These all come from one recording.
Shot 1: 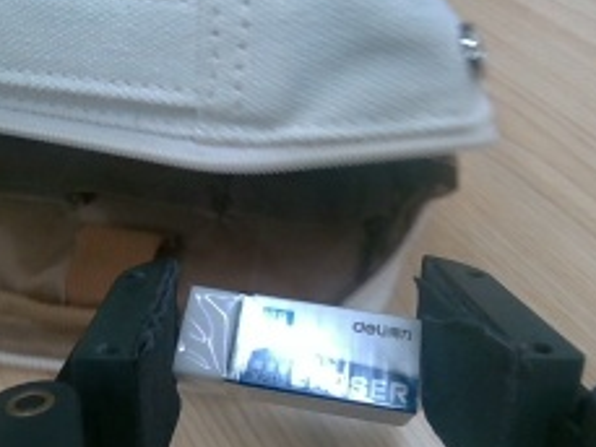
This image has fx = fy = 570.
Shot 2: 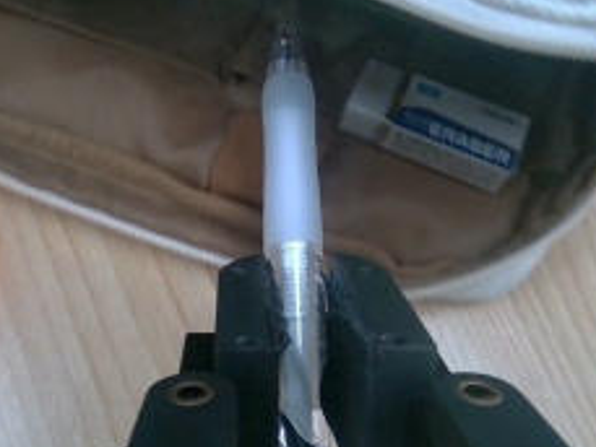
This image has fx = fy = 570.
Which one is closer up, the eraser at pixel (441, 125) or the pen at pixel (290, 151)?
pen
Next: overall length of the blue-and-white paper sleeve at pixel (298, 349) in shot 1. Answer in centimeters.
2.7
